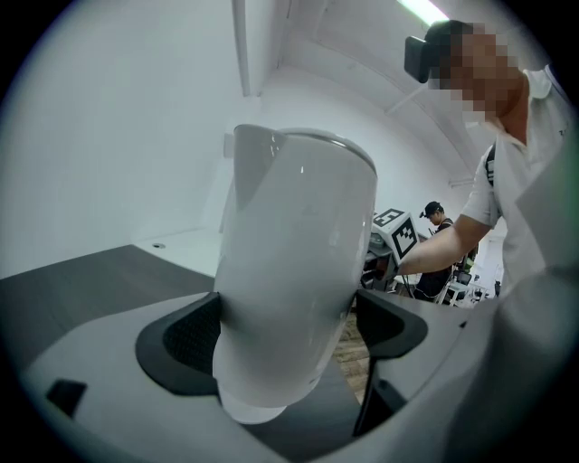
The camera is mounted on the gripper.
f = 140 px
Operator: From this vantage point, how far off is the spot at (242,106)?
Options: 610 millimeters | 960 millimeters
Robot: 960 millimeters
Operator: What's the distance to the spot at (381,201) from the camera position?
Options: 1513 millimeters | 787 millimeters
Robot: 1513 millimeters
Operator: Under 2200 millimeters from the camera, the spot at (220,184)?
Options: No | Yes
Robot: Yes
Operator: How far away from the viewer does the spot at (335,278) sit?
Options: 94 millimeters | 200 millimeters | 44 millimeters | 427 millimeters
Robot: 94 millimeters
